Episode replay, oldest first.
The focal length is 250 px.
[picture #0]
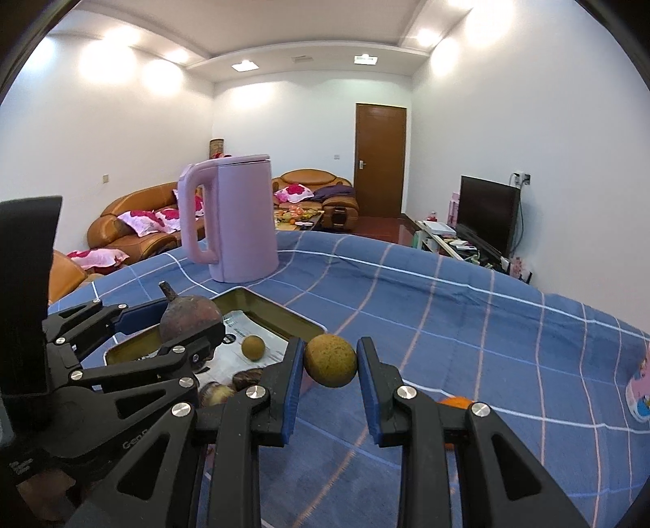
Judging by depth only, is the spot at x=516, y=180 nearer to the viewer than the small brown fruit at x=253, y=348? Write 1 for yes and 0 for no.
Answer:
0
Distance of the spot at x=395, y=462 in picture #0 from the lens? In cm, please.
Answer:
15.1
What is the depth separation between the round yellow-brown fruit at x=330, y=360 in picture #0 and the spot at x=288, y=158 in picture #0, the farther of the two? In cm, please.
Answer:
379.4
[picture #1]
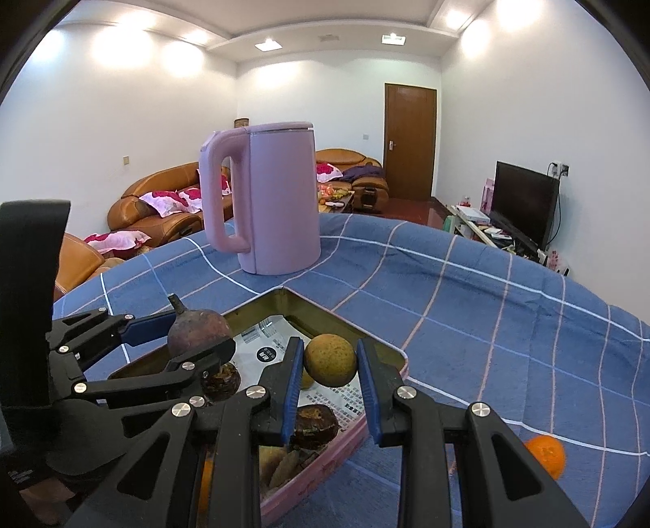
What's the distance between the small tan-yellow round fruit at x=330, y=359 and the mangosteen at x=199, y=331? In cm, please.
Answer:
9.2
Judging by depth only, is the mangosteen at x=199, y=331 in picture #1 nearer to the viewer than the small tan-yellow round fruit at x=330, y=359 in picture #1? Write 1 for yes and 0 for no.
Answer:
0
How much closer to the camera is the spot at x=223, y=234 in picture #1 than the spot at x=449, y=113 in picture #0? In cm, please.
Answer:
180.3
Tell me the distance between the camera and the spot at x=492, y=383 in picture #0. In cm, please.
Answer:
21.3
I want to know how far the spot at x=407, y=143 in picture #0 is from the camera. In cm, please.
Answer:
372.3
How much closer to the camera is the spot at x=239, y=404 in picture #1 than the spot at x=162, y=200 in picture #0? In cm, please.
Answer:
231.8
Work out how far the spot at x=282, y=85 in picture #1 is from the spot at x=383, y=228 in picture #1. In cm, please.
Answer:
444.5
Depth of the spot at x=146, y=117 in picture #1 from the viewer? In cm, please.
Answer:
183.4
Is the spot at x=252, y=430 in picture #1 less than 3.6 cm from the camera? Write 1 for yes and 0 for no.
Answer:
0
